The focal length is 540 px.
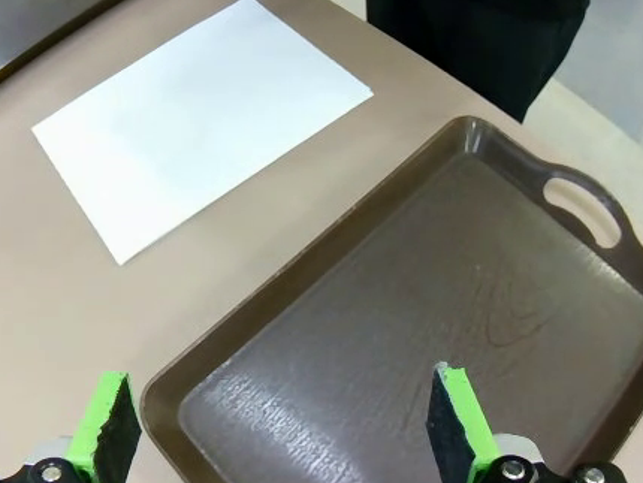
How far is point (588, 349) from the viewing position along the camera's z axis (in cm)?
39.8

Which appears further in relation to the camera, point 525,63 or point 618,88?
point 618,88

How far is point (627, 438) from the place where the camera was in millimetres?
338

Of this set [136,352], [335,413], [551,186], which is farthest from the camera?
[551,186]

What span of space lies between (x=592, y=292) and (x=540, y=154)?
0.460 ft

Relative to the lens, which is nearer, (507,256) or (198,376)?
(198,376)

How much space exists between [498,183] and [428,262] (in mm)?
106

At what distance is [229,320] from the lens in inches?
15.55

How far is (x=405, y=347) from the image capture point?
405mm

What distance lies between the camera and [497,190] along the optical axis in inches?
18.33

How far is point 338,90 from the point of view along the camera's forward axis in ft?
1.733

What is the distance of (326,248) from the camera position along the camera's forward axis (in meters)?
0.429

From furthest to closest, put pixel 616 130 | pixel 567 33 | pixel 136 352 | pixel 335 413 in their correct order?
pixel 616 130, pixel 567 33, pixel 136 352, pixel 335 413

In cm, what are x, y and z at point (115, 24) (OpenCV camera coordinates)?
(-25.1, -26.7, 59.4)

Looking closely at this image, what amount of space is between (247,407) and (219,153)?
238 millimetres

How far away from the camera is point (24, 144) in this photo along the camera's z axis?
1.685 feet

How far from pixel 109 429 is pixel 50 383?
1.134ft

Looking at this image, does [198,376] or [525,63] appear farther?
[525,63]

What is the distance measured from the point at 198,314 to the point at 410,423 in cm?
18.7

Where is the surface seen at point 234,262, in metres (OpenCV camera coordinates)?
(-0.073, 0.018, 0.446)

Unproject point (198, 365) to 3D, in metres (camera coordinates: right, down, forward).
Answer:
(-0.091, 0.093, 0.389)

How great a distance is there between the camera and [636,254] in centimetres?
41.8

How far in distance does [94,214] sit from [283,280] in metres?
0.197
